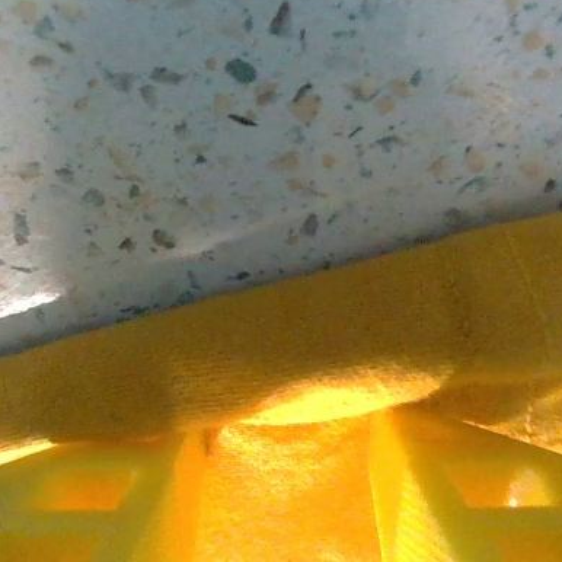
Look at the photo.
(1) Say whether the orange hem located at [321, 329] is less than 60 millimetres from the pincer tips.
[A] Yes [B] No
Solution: [A]
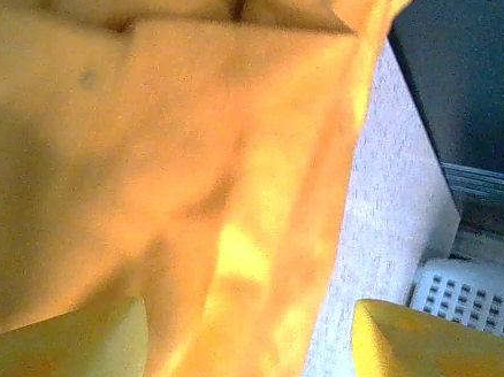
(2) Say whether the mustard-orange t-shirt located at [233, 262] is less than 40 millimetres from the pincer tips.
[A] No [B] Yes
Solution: [A]
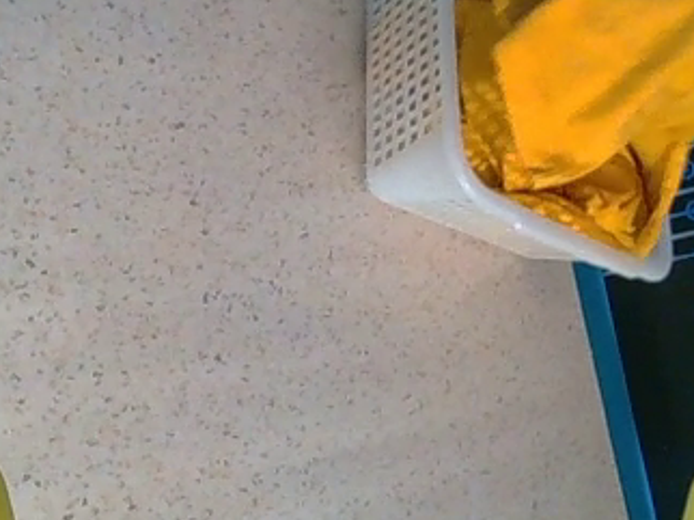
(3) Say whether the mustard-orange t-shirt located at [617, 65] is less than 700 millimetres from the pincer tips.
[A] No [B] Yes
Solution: [B]
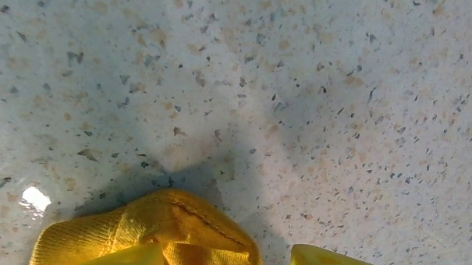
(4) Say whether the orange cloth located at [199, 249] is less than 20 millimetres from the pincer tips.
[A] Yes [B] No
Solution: [A]
